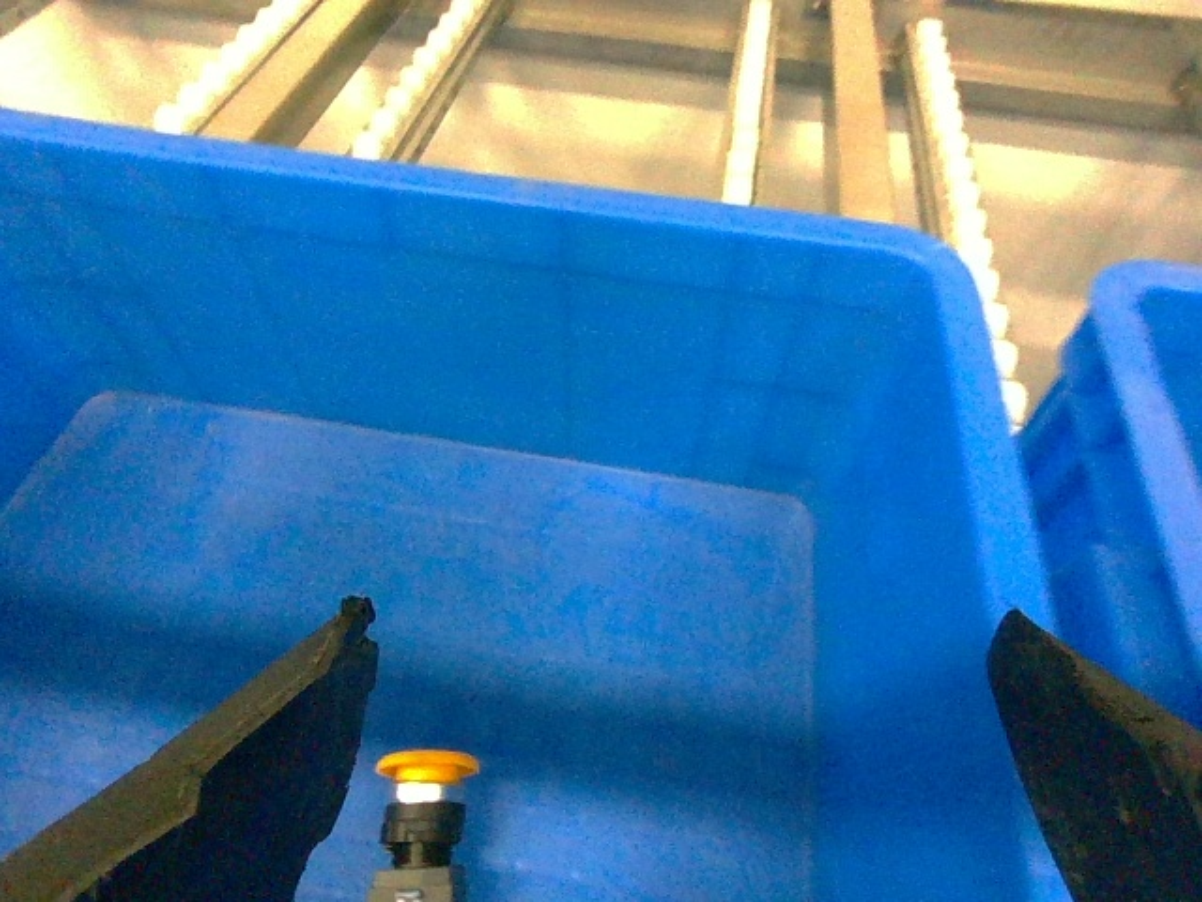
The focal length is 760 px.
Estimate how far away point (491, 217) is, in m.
0.279
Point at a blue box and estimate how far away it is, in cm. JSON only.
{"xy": [658, 468], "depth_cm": 39.5}
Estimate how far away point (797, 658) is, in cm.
34.5
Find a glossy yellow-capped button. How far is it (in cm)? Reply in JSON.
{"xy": [419, 765], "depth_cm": 27.9}
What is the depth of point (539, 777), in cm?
31.3
